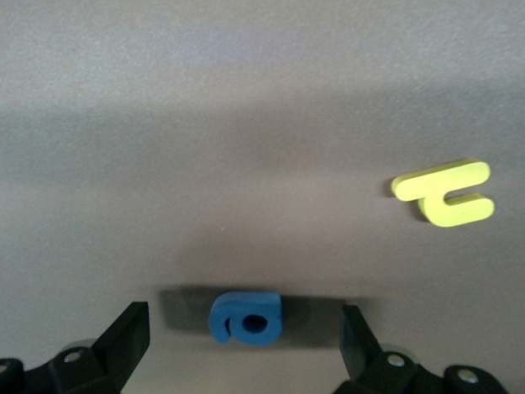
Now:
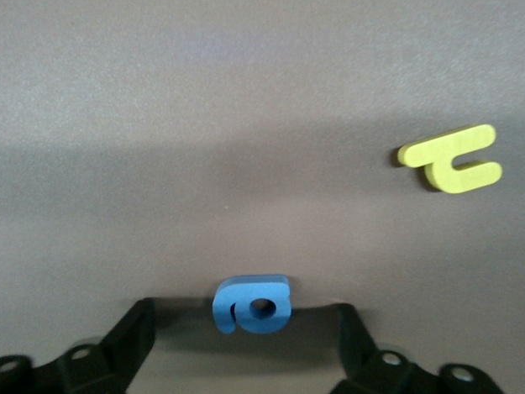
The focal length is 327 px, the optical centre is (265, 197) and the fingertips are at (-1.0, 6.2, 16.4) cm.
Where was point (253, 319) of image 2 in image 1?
[247, 333]
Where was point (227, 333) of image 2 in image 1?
[223, 341]
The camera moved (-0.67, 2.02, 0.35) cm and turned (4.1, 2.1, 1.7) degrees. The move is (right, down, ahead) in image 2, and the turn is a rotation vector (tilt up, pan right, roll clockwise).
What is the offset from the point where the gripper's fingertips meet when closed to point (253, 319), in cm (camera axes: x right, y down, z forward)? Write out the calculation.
Same point in image 1: (247, 333)
Lens distortion: small
With the camera's turn undone = (247, 333) rotated by (-4.1, -2.1, -1.7) degrees = (239, 362)
Shift in y = 362 - 319 = 43 px
Pixels from centre = 362 - 197 = 165 px
Depth = (focal length * move down - pixels from centre * move ahead) / shift = (327 * 2.02 - 165 * 0.35) / 43 = (660.54 - 57.75) / 43 = 602.79 / 43 = 14.0 cm
Right of the camera = (x - centre x) * depth / focal length = (253 - 265) * 14.0 / 327 = -0.5 cm
Down from the camera = (y - centre y) * depth / focal length = (319 - 197) * 14.0 / 327 = 5.2 cm
From the fingertips = (right, down, depth) - fingertips = (-0.5, 5.2, 14.0) - (-1.0, 6.2, 16.4) = (0.5, -1.0, -2.4) cm
If I closed now, would that point be between the fingertips? maybe
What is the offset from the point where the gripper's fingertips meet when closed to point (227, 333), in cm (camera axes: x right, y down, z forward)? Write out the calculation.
Same point in image 1: (223, 341)
Lens distortion: small
With the camera's turn undone = (223, 341) rotated by (-4.1, -2.1, -1.7) degrees = (214, 372)
Shift in y = 372 - 333 = 39 px
Pixels from centre = 372 - 197 = 175 px
Depth = (focal length * move down - pixels from centre * move ahead) / shift = (327 * 2.02 - 175 * 0.35) / 39 = (660.54 - 61.25) / 39 = 599.29 / 39 = 15.4 cm
Right of the camera = (x - centre x) * depth / focal length = (227 - 265) * 15.4 / 327 = -1.8 cm
Down from the camera = (y - centre y) * depth / focal length = (333 - 197) * 15.4 / 327 = 6.4 cm
From the fingertips = (right, down, depth) - fingertips = (-1.8, 6.4, 15.4) - (-1.0, 6.2, 16.4) = (-0.8, 0.2, -1.0) cm
If I closed now, would that point be between the fingertips? yes
